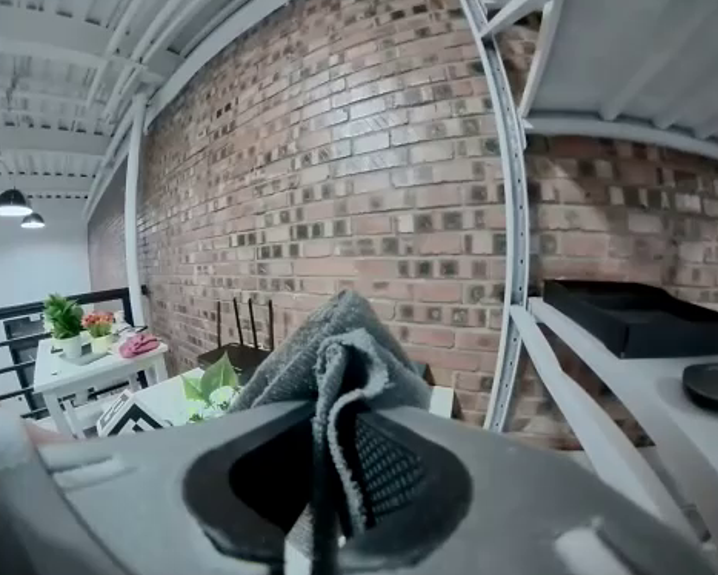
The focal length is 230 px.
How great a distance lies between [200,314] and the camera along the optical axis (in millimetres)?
1095

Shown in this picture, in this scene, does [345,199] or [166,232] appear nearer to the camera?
[345,199]

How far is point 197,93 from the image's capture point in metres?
0.926

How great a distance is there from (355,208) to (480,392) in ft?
2.058

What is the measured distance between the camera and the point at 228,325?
991mm

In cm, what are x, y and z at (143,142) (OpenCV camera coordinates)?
(-180.2, -124.0, 128.5)

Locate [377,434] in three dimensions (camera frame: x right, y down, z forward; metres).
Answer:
(0.008, 0.055, 0.080)

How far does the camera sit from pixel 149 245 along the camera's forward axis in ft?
4.399

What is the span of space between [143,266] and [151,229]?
37.8 centimetres

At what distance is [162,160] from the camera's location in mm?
1158

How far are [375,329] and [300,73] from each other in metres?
1.010

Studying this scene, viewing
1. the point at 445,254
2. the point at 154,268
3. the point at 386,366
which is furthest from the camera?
the point at 154,268

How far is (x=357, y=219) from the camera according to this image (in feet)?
2.168

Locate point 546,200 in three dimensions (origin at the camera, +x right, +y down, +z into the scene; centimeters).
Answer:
(44.8, -19.9, 45.7)

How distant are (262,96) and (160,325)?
1.695 m

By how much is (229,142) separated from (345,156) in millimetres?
628

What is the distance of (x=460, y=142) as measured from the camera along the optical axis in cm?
51.7

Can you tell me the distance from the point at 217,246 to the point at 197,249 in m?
0.198

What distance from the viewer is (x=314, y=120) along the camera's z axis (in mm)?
669

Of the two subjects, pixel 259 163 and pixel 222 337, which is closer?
pixel 259 163

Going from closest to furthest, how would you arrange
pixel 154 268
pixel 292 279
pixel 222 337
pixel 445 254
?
pixel 445 254
pixel 292 279
pixel 222 337
pixel 154 268

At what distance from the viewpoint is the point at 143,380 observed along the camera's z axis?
1328mm

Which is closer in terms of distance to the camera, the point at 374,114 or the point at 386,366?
the point at 386,366
